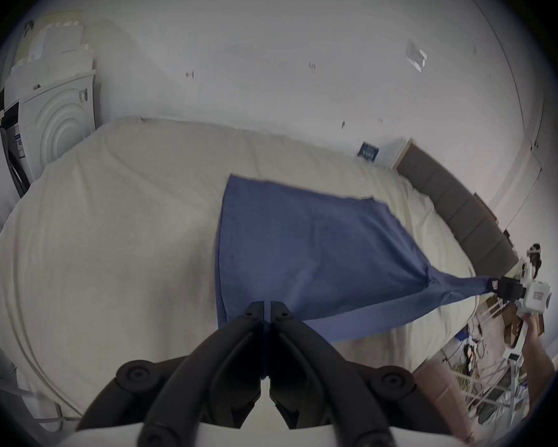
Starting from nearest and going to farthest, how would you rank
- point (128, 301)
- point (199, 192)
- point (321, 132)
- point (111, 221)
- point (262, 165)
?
1. point (128, 301)
2. point (111, 221)
3. point (199, 192)
4. point (262, 165)
5. point (321, 132)

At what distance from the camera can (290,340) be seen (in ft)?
0.230

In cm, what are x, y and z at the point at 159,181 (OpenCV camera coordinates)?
(-30.2, -10.8, 38.7)

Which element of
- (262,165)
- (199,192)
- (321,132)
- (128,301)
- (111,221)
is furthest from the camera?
(321,132)

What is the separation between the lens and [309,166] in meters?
0.700

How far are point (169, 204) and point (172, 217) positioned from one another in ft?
0.143

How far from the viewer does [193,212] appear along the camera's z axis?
356 millimetres

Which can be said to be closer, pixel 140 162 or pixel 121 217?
pixel 121 217

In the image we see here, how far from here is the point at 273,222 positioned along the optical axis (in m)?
0.408

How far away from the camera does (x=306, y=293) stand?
0.306 m

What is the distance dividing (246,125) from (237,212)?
806 millimetres

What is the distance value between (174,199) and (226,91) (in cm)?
81.1

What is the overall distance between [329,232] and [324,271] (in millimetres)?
119

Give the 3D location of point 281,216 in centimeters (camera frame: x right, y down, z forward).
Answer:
(0.7, -1.7, 43.2)

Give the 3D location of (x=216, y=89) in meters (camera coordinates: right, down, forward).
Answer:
(-0.332, -0.741, 0.784)

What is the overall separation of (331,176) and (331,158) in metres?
0.235

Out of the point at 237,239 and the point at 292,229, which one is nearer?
the point at 237,239

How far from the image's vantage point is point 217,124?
0.823 metres

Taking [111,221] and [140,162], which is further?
[140,162]

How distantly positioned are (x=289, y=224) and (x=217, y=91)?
2.941 ft

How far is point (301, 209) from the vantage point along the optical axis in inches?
18.74

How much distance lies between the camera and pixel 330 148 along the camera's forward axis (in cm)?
116.3

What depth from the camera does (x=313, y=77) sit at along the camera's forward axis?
0.818m
